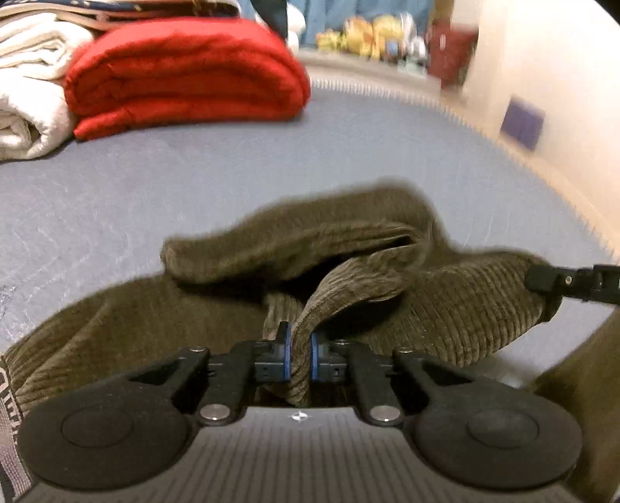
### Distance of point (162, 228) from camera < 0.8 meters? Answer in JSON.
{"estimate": true}

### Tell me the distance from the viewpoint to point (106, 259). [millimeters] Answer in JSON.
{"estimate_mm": 273}

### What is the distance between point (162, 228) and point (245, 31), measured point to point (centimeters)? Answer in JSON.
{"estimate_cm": 47.9}

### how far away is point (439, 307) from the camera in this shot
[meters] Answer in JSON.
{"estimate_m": 0.162}

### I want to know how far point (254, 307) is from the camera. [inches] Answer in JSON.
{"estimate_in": 8.6}

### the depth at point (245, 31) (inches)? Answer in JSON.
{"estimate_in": 18.5}

